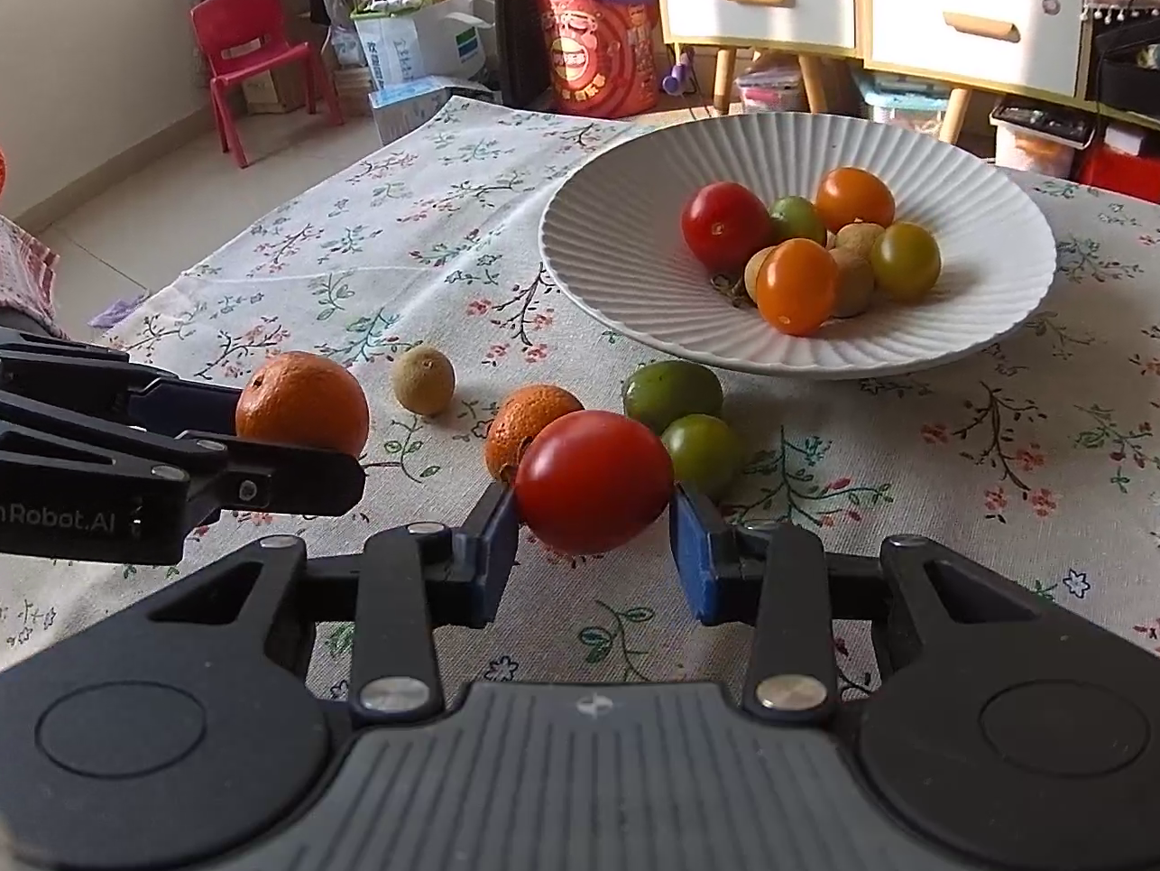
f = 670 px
direction to move the brownish longan to reach the white ribbed bowl at (957, 289), left or right: right
Carrying the white ribbed bowl at (957, 289) to the red tomato at (594, 477) means a horizontal move to the left in the frame.
The red tomato at (594, 477) is the target; the vertical direction the white ribbed bowl at (957, 289) needs to travel in the image is down.
depth from camera, the red tomato at (594, 477) vs the white ribbed bowl at (957, 289): closer
